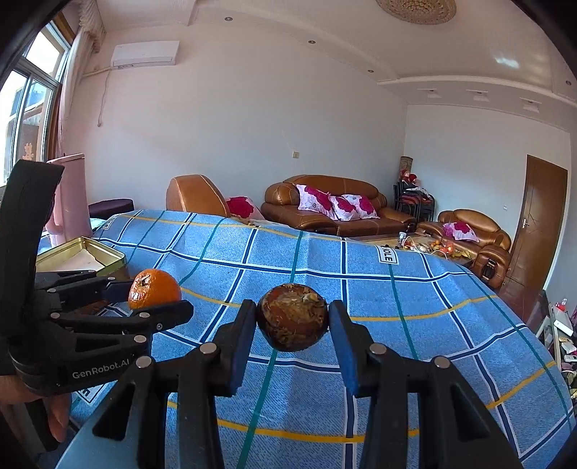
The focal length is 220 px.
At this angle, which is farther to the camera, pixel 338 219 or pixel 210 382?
pixel 338 219

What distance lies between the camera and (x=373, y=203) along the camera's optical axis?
3.164 metres

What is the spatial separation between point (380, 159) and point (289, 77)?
7.087 ft

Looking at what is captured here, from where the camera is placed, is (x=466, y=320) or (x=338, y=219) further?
(x=338, y=219)

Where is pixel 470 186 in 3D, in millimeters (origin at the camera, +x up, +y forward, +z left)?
(886, 2765, -3092)

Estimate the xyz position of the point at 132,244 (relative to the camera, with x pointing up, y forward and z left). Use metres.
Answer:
(-0.015, 0.367, 0.315)

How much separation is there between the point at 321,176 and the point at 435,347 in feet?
9.554

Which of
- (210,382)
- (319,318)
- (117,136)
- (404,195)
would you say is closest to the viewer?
(210,382)

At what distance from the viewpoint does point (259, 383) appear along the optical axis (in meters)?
0.162

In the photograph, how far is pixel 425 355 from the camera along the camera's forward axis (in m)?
0.184

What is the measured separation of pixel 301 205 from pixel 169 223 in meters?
2.100

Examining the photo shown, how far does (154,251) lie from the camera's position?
14.00 inches

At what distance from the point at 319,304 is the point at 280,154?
2.859 m

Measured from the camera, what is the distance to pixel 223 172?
8.155ft

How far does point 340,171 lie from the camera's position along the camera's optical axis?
3.272m

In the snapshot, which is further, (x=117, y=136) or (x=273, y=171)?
(x=273, y=171)

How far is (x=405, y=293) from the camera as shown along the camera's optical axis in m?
0.285

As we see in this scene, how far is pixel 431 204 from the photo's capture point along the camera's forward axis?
332.6cm

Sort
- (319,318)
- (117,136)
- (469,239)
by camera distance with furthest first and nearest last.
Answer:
(469,239), (117,136), (319,318)

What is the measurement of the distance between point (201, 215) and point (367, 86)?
3.939m

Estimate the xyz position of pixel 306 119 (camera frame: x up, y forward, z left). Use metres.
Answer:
(1.582, 2.759, -0.237)

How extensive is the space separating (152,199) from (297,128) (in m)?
2.025

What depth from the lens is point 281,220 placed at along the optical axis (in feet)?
7.666
